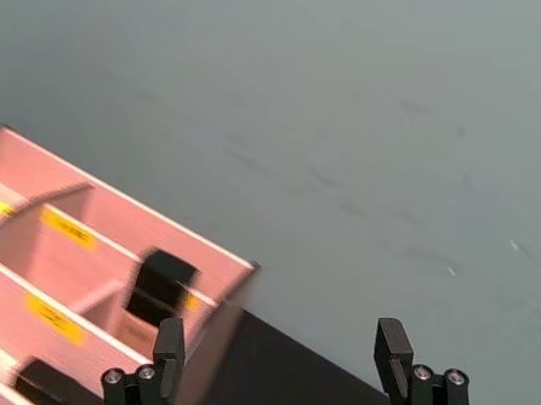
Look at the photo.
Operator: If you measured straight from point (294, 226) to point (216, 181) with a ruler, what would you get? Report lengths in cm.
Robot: Best guess: 10.5 cm.
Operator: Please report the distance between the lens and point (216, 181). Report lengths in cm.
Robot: Approximately 55.8 cm.
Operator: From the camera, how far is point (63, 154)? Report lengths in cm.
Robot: 63.4 cm.
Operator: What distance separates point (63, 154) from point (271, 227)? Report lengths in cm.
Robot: Estimated: 30.8 cm.
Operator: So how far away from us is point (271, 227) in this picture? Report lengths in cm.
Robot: It's roughly 54.6 cm from the lens.
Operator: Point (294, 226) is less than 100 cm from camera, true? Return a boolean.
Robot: true
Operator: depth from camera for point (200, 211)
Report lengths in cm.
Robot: Roughly 57.5 cm from the viewpoint.
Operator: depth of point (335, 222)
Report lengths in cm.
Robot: Point (335, 222) sits about 51.7 cm away.
